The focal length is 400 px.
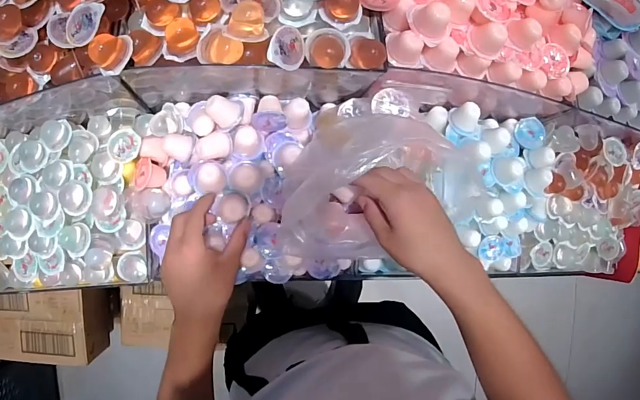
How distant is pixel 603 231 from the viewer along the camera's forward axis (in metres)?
0.631

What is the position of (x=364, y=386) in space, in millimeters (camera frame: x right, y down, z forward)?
(45, 179, 356)

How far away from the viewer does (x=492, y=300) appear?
37.5 cm

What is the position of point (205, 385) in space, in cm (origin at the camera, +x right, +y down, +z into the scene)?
(-13.4, 21.7, 42.3)

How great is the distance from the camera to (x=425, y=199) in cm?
40.7

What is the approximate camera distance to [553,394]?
339 millimetres

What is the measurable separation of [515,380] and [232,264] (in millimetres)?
342

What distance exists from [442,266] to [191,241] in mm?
269

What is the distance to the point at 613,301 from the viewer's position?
196.9cm

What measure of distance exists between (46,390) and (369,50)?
5.109 ft

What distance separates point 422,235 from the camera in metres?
0.398

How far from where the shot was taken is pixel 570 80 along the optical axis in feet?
1.494

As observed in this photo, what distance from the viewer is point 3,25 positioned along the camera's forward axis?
0.997 feet

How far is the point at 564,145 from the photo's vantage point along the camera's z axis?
57.4cm

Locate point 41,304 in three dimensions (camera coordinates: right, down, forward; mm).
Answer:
(-614, 211, 709)

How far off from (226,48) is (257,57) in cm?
3.9
